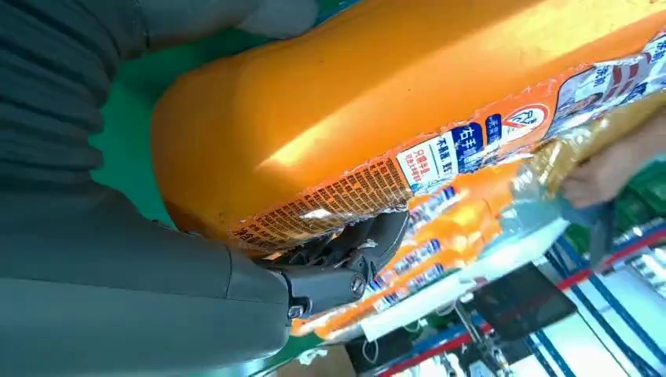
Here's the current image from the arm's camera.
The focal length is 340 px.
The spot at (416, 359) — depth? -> approx. 89.9 in
